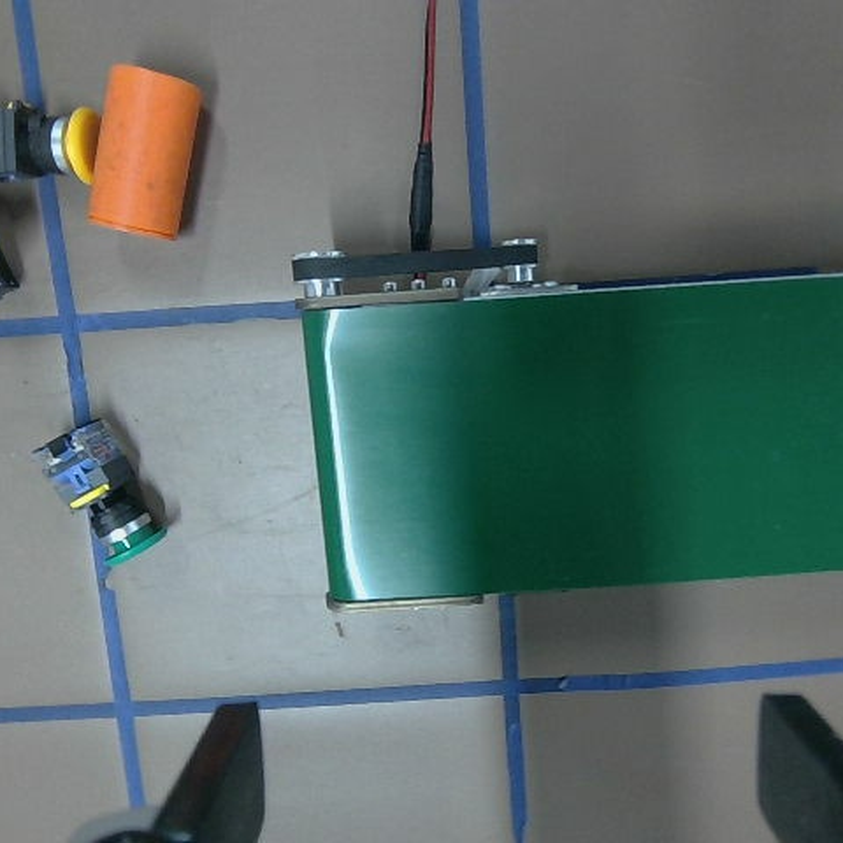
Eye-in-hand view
Give me a length estimate for the orange cylinder.
A. 242 mm
B. 139 mm
C. 80 mm
C
